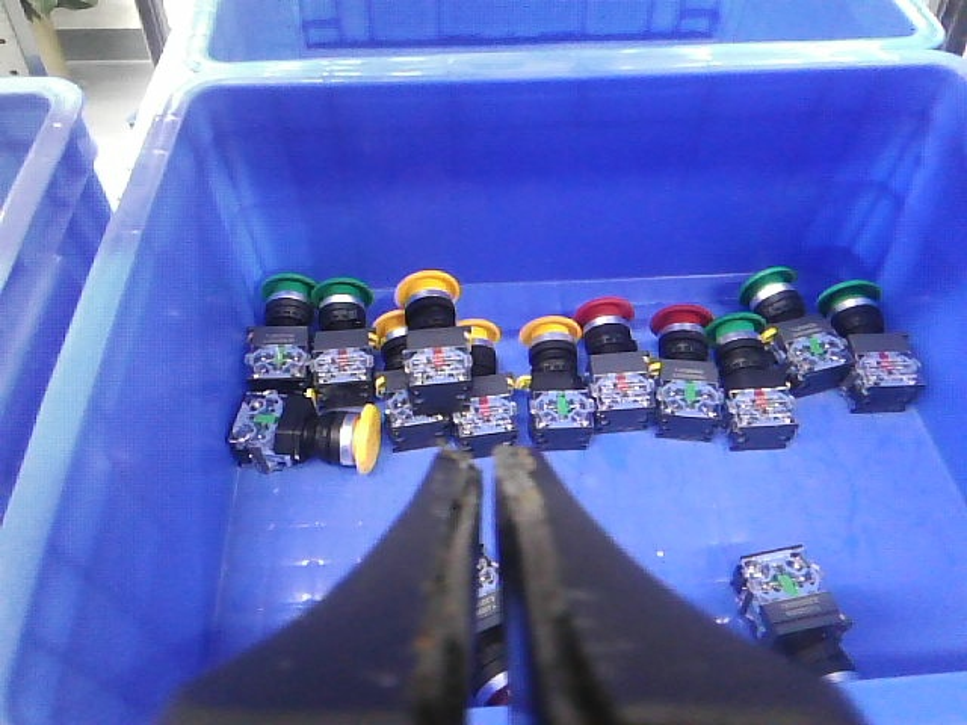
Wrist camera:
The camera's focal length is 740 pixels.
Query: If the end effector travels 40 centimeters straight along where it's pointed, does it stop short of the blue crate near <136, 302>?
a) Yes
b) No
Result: b
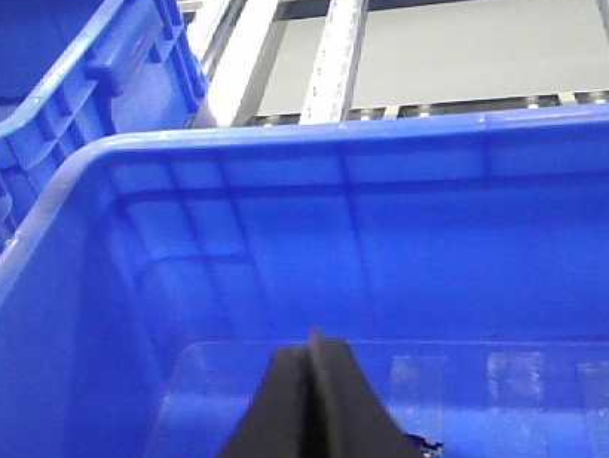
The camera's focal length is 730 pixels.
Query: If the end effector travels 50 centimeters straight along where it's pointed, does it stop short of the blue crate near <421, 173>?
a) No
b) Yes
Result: a
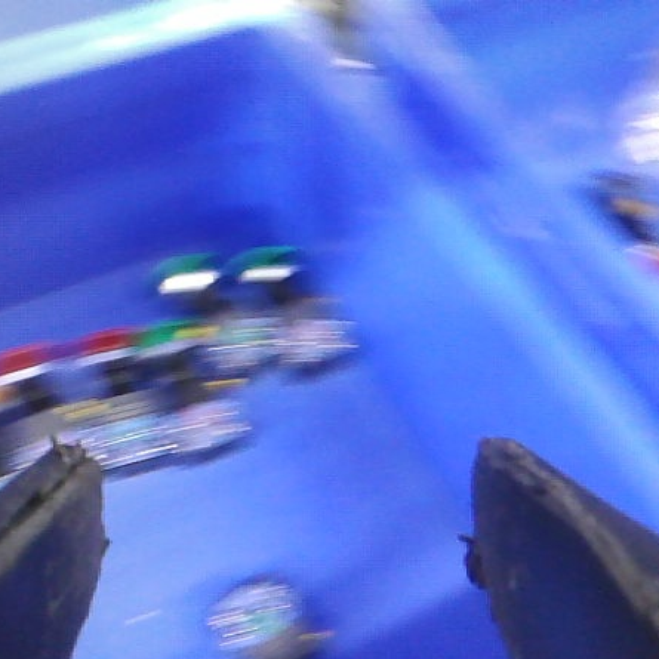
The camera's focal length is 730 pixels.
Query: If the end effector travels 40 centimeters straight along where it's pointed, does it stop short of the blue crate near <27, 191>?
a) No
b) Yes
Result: a
